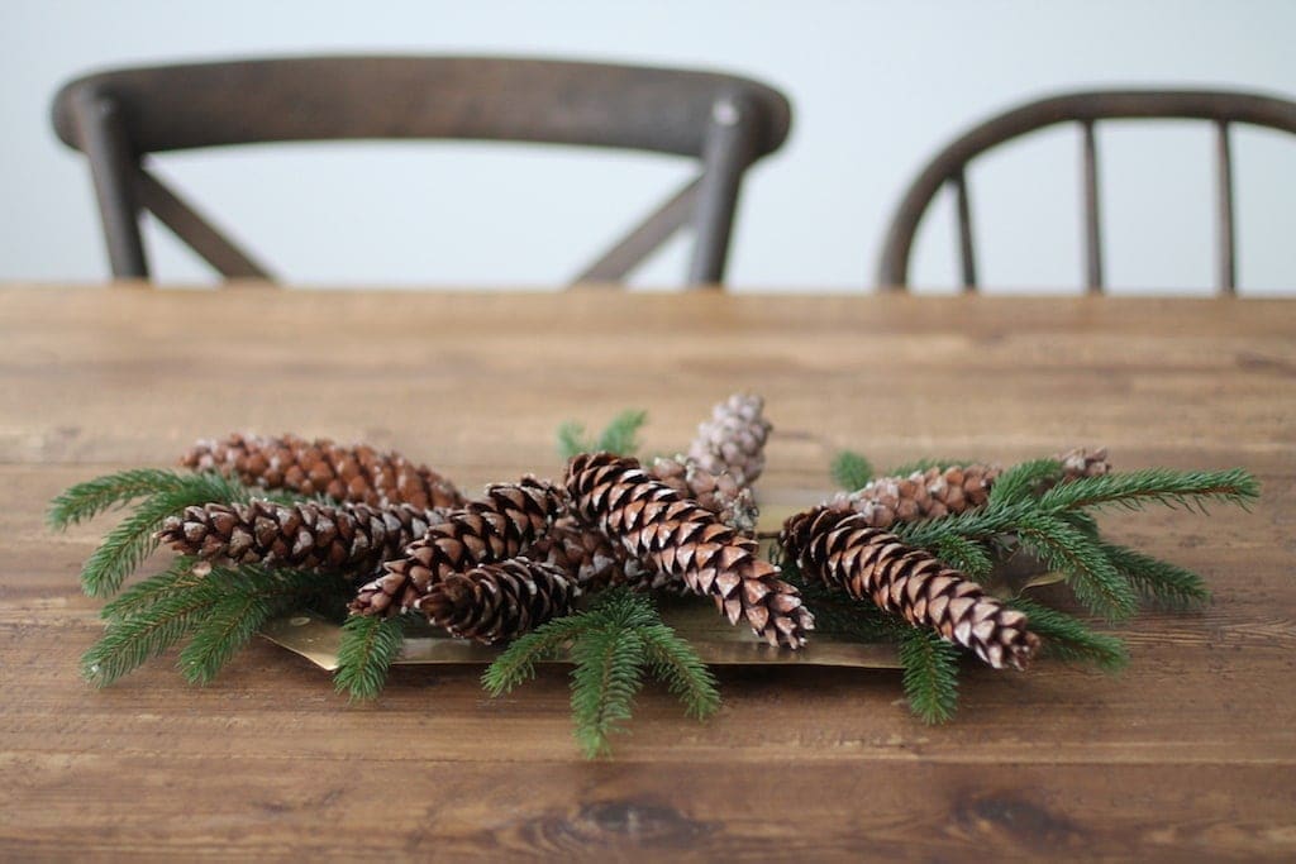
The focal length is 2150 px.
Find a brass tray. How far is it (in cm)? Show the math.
Pixel: (671, 610)
Edges: (267, 636), (895, 647)
Size in the image = √((895 − 267)² + (647 − 636)²) = 628 px
Actual size ≈ 28.1 cm
Distance = focal length × actual size / size in the image = 2150 × 28.1 / 628 = 96.2 cm
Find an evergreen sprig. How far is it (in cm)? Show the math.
Pixel: (609, 663)
Edges: (495, 660), (710, 673)
Size in the image = √((710 − 495)² + (673 − 660)²) = 215 px
Actual size ≈ 9.4 cm
Distance = focal length × actual size / size in the image = 2150 × 9.4 / 215 = 94.0 cm
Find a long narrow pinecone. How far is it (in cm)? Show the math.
Pixel: (299, 533)
Edges: (158, 533), (443, 520)
Size in the image = √((443 − 158)² + (533 − 520)²) = 285 px
Actual size ≈ 13.0 cm
Distance = focal length × actual size / size in the image = 2150 × 13.0 / 285 = 98.1 cm
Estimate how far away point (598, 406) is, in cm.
129.3
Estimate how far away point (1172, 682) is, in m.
0.966
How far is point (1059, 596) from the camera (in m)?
1.027
